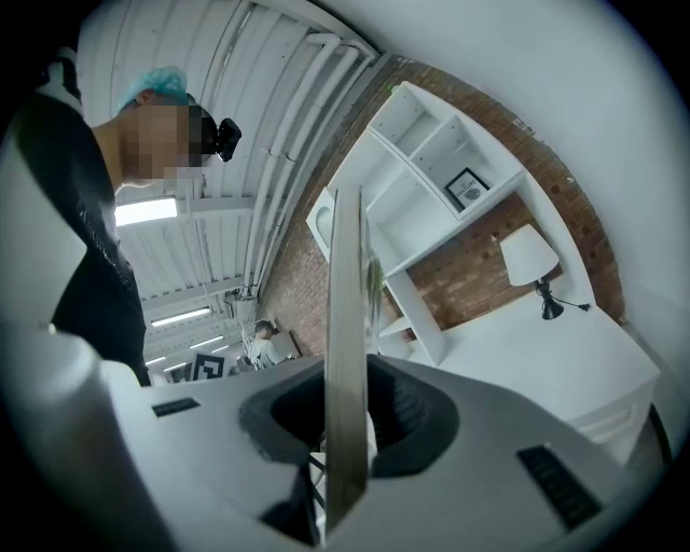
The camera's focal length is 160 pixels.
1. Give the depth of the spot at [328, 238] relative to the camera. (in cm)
about 100.9 cm
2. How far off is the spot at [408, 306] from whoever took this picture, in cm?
about 76.0 cm
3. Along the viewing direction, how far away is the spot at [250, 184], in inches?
about 62.1 in
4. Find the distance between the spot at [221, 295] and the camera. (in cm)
about 317.4 cm
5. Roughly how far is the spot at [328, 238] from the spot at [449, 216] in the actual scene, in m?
about 0.699 m
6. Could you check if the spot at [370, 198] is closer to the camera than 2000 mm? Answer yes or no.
yes
